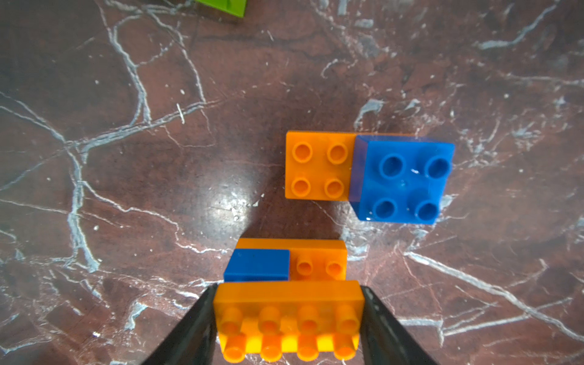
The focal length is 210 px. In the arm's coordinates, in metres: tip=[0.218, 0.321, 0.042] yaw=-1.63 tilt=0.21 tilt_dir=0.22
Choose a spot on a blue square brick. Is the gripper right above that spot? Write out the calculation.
Blue square brick: at (370, 177)
Where the gripper would land: (288, 296)
Offset right in the image ≈ 0.032 m
Offset up in the image ≈ 0.053 m
Image right, in the arm's axes = (cos(yaw), sin(yaw)) = (cos(-1.63), sin(-1.63)) = (-0.059, -0.998)
Image up, in the arm's axes = (-sin(yaw), cos(yaw)) = (0.998, -0.059)
Move = offset right · image right + offset up · image up = 0.032 · (-0.059, -0.998) + 0.053 · (0.998, -0.059) = (0.051, -0.035) m
Target = tip + move = (0.218, 0.321) + (0.051, -0.035) = (0.269, 0.286) m
Distance to move = √(0.051² + (-0.035)²) = 0.062 m
Lined up (within 0.02 m)? 0.062 ≥ 0.02, so no
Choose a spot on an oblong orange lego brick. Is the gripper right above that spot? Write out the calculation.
Oblong orange lego brick: at (286, 292)
Where the gripper would land: (288, 296)
Offset right in the image ≈ 0.000 m
Offset up in the image ≈ 0.008 m
Image right, in the arm's axes = (cos(yaw), sin(yaw)) = (cos(-1.63), sin(-1.63)) = (-0.059, -0.998)
Image up, in the arm's axes = (-sin(yaw), cos(yaw)) = (0.998, -0.059)
Move = offset right · image right + offset up · image up = 0.000 · (-0.059, -0.998) + 0.008 · (0.998, -0.059) = (0.008, 0.000) m
Target = tip + move = (0.218, 0.321) + (0.008, 0.000) = (0.226, 0.321) m
Distance to move = √(0.008² + 0.000²) = 0.008 m
Lined up (within 0.02 m)? 0.008 < 0.02, so yes
